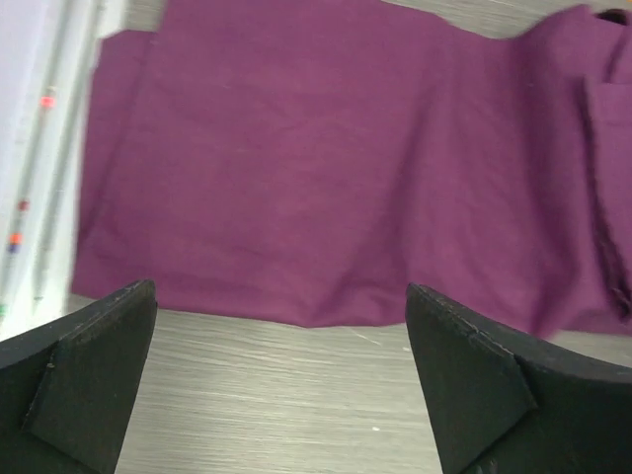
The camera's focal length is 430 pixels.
Tell me how far it is between the surface at (408,262) and the surface at (242,244). I need it in centimetres. Return JSON.
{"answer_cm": 14.6}
Tell me the distance from the viewpoint to the surface at (408,262). I need it in centimetres. Return JSON.
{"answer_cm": 38.2}
Seen from the camera, which is farther off, the surface at (390,164) or the surface at (154,276)? Return JSON.
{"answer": "surface at (390,164)"}
Determine the distance from the surface at (320,233) to the surface at (578,128). I need it in centimetres. Return JSON.
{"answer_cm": 23.9}
quick q: the surface at (320,233) under 90 centimetres from the cam? Return JSON.
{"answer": true}
What is the true 3D distance from the surface at (390,164) to the surface at (154,276)? I need it in centimetres. Return JSON.
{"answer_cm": 23.7}
does the surface at (242,244) sit further than 70 centimetres away from the lens
Return JSON.
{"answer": false}
